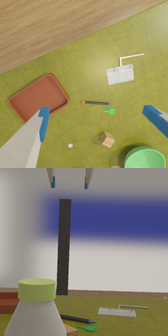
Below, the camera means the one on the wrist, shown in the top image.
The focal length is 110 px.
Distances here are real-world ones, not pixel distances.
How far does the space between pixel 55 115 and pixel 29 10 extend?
1.173 meters

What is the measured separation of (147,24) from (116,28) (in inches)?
3.71

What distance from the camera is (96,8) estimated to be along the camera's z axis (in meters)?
1.160

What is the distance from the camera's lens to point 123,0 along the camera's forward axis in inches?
46.11

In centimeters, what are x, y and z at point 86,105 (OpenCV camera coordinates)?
(0.5, 7.7, 41.8)

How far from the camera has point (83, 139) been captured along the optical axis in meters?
0.450

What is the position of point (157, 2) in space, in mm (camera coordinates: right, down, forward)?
(693, -794, 1210)

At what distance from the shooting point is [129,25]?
371 mm

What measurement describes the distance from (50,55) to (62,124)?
0.256 m

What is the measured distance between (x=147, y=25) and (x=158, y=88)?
21.2 centimetres

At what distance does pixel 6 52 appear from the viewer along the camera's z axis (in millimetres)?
1153

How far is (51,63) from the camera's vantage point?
0.371 metres

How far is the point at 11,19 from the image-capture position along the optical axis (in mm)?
1089

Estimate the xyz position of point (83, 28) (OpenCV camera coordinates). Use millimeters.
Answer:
(-19, -567, 1188)

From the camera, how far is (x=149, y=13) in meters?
0.369

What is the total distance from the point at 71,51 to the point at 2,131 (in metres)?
0.403

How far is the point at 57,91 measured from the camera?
0.392m
